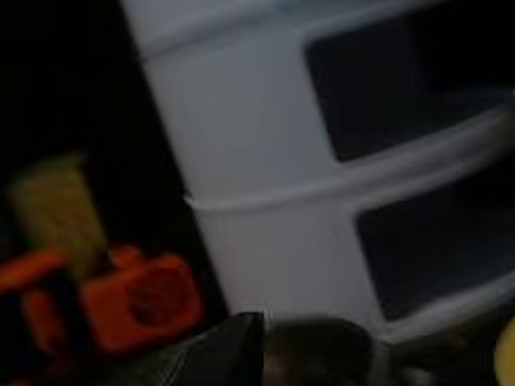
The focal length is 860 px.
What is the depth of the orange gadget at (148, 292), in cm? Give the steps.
Actual size ≈ 8.4 cm
Edge pixels: (85, 314), (193, 278)
Apparent size = √((193 − 85)² + (314 − 278)²) = 114 px
Distance = focal length × actual size / apparent size = 860 × 8.4 / 114 = 63.4 cm
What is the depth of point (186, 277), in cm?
65.7
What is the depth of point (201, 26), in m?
0.478
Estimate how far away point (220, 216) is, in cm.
52.7
